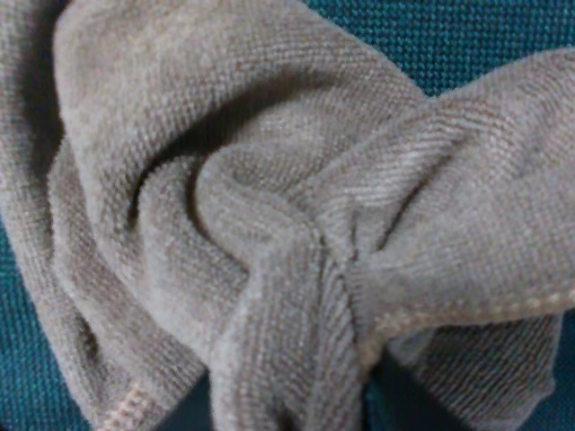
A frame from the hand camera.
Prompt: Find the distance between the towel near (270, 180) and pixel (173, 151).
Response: 2.0 centimetres

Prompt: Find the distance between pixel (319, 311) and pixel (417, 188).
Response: 3.2 centimetres

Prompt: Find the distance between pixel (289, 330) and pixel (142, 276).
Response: 3.6 centimetres

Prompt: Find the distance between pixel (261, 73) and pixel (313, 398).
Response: 6.1 centimetres

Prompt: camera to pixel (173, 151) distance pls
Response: 10.8 centimetres

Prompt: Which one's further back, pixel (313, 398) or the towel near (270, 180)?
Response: The towel near (270, 180)

